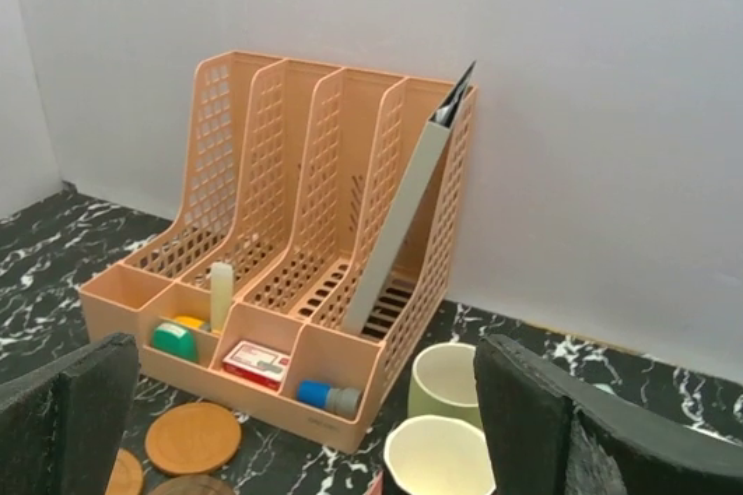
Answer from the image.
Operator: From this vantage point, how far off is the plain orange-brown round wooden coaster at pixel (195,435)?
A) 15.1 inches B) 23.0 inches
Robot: B) 23.0 inches
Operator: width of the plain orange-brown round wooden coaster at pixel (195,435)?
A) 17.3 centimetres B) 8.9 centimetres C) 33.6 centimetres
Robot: B) 8.9 centimetres
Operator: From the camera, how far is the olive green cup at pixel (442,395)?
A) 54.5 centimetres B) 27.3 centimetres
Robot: A) 54.5 centimetres
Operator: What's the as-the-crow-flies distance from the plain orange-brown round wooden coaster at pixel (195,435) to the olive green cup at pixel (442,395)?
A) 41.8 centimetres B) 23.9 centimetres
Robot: B) 23.9 centimetres
